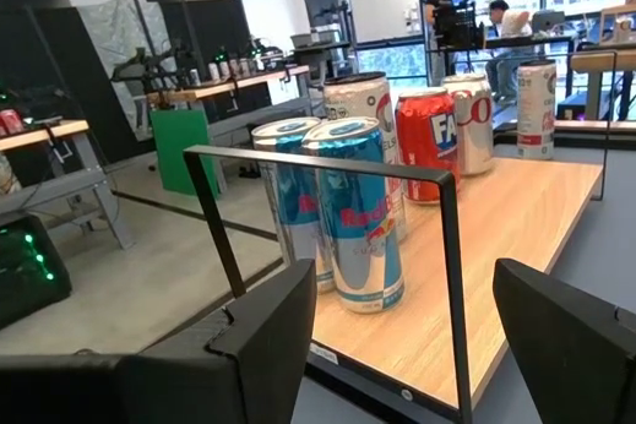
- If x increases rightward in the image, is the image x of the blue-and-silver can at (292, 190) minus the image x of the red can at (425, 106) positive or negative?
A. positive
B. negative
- B
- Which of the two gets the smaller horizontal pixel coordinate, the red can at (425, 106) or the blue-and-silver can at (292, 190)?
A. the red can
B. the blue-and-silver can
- B
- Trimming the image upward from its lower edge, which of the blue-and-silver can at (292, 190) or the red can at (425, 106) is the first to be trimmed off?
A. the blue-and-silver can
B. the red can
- A
